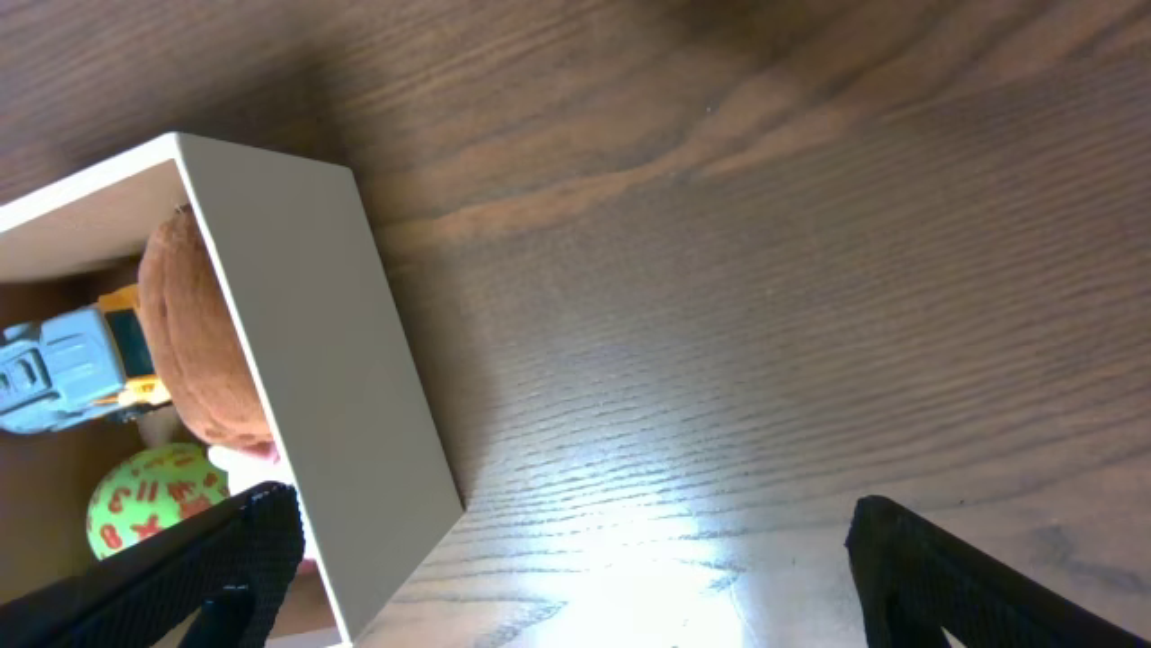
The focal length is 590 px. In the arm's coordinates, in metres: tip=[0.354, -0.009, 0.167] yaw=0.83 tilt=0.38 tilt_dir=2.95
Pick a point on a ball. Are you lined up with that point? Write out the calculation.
Ball: at (166, 485)
Going straight down, the gripper lands at: (652, 359)
Gap right in the picture ≈ -0.225 m
Gap up in the picture ≈ -0.064 m
Picture right, in the arm's axes = (cos(yaw), sin(yaw)) = (cos(0.83), sin(0.83)) = (0.675, 0.738)
Picture up, in the arm's axes = (-sin(yaw), cos(yaw)) = (-0.738, 0.675)
Move = gap right × picture right + gap up × picture up = -0.225 × (0.675, 0.738) + (-0.064) × (-0.738, 0.675) = (-0.105, -0.209) m
New position = tip + move = (0.354, -0.009) + (-0.105, -0.209) = (0.249, -0.218) m
Distance to move = √((-0.105)² + (-0.209)²) = 0.234 m
Lined up (within 0.02 m)? 0.234 ≥ 0.02, so no
